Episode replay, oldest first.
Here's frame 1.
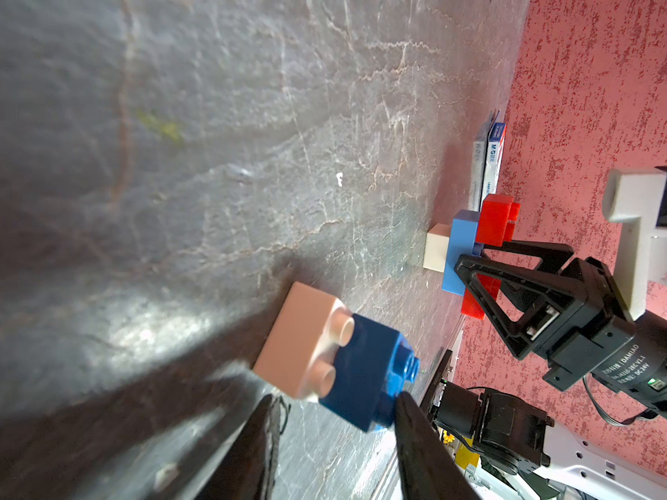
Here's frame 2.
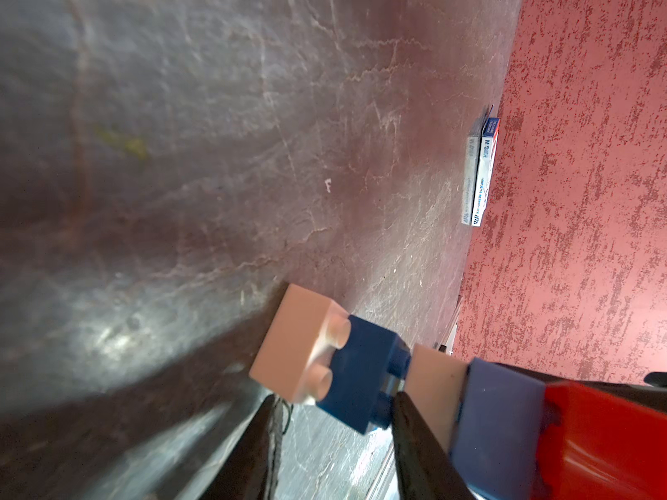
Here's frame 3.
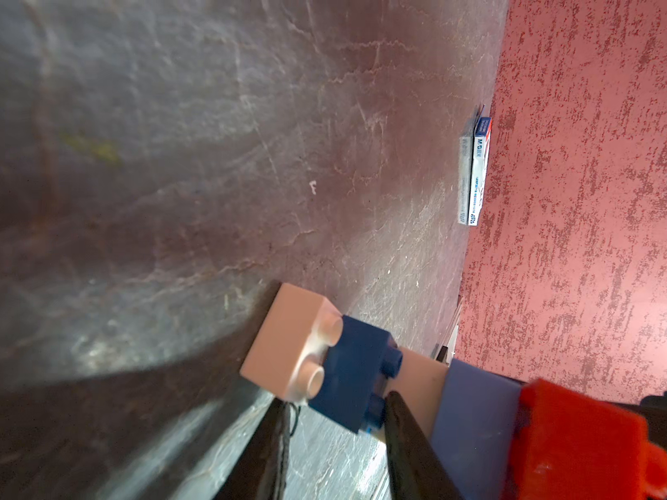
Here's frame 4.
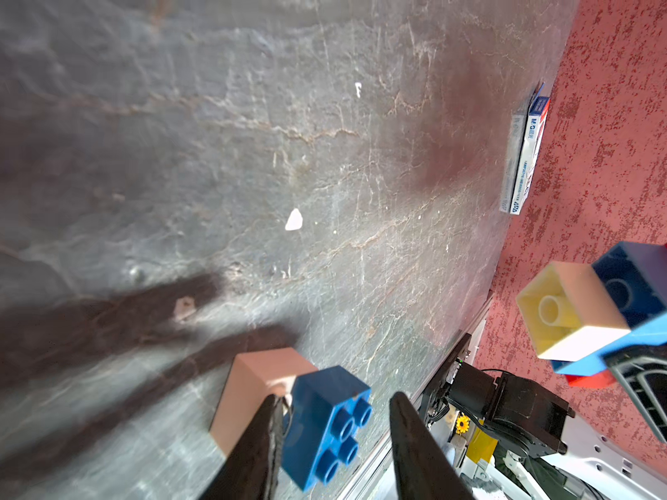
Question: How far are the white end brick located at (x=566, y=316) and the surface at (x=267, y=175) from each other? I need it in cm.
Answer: 14

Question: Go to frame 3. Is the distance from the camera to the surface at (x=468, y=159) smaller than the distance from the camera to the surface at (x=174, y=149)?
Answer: No

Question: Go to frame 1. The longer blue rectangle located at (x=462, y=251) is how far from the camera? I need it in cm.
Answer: 23

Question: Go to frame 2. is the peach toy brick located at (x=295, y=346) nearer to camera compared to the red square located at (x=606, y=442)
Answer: No

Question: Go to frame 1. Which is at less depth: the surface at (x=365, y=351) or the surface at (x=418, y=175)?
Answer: surface at (x=365, y=351)

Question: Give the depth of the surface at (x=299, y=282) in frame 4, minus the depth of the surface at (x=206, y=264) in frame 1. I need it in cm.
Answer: 5

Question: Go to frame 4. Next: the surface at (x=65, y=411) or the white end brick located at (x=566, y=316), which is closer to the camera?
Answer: surface at (x=65, y=411)

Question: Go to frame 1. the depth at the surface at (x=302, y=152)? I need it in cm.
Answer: 9

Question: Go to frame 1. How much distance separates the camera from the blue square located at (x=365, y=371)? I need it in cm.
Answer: 10

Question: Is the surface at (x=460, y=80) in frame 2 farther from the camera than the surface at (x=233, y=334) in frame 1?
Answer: Yes

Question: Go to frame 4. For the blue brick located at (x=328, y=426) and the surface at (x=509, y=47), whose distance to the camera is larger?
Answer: surface at (x=509, y=47)

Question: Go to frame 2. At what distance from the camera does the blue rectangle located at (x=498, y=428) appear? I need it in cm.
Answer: 8

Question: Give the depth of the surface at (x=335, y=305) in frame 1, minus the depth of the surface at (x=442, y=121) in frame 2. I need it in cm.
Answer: -14

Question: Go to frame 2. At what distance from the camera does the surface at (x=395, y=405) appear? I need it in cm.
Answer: 9

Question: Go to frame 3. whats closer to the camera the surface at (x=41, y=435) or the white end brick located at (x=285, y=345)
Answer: surface at (x=41, y=435)

